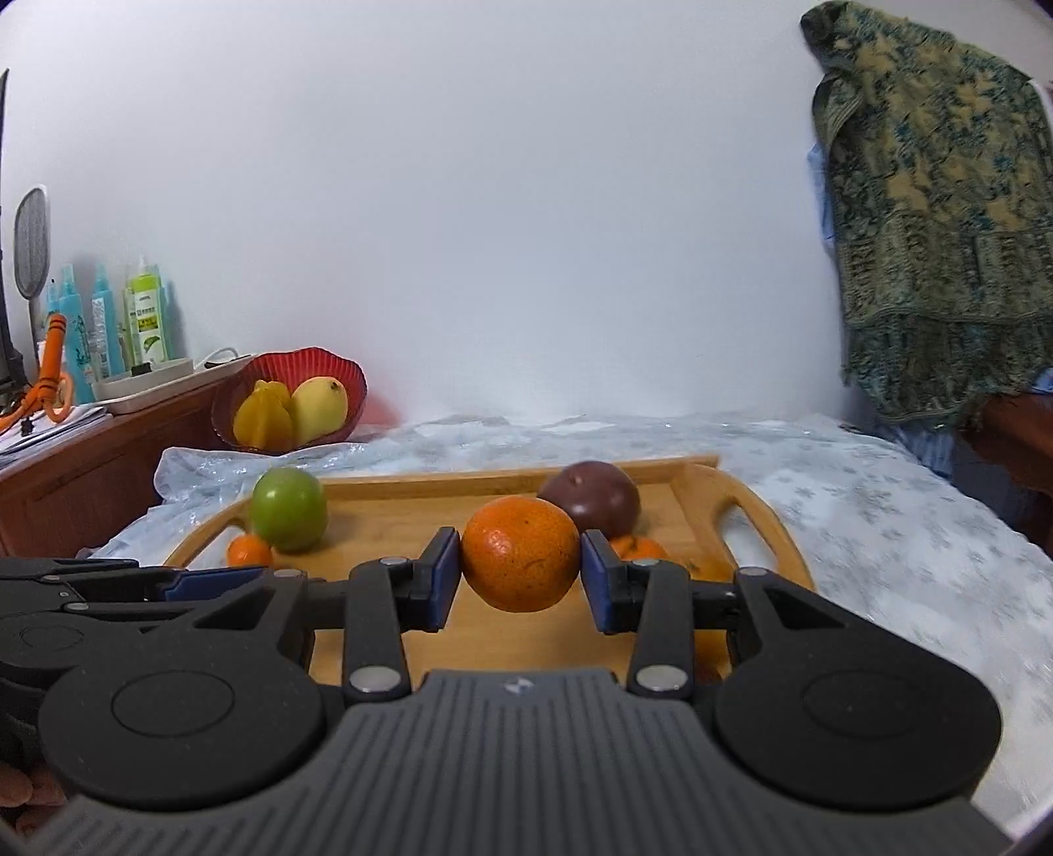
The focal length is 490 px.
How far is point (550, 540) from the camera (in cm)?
13.6
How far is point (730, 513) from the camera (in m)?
0.293
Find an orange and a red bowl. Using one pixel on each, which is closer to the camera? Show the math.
Orange: pixel (520, 548), depth ~ 13.2 cm
Red bowl: pixel (290, 367), depth ~ 65.8 cm
Depths: 13.2 < 65.8
Closer to the camera: orange
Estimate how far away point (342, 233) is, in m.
0.672
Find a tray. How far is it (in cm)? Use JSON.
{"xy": [393, 515], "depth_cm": 35.6}
